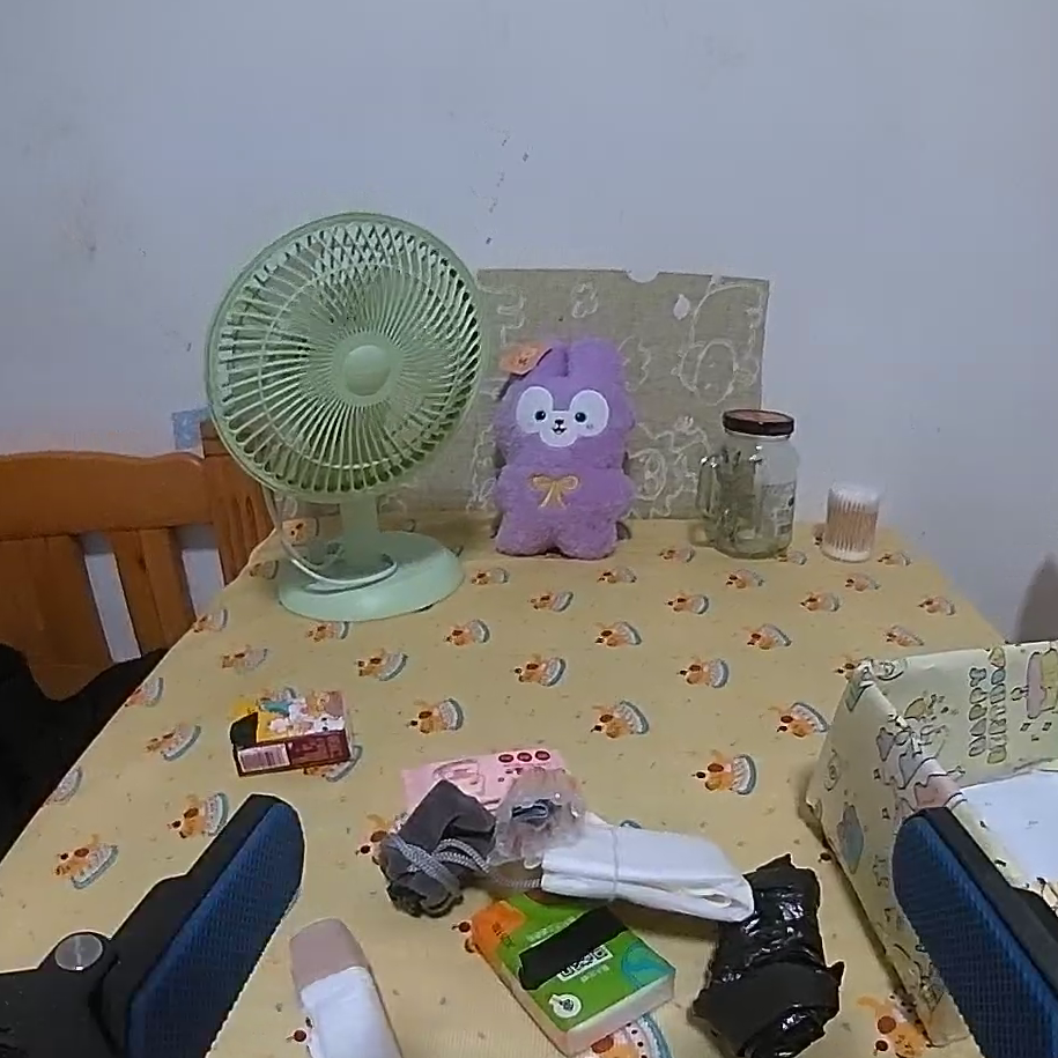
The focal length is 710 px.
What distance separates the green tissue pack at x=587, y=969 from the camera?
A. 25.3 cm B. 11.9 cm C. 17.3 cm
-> A.
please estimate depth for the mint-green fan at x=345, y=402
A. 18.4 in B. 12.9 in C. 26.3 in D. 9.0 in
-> A.
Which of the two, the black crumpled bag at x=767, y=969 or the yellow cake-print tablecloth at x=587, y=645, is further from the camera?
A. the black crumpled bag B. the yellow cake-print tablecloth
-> B.
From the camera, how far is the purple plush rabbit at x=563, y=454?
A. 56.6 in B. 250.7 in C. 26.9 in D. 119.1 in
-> C.
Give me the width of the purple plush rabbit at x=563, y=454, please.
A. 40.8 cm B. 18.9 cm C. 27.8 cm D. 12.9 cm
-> D.
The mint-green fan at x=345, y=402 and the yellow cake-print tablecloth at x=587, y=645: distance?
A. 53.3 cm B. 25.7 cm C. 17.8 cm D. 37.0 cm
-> B.
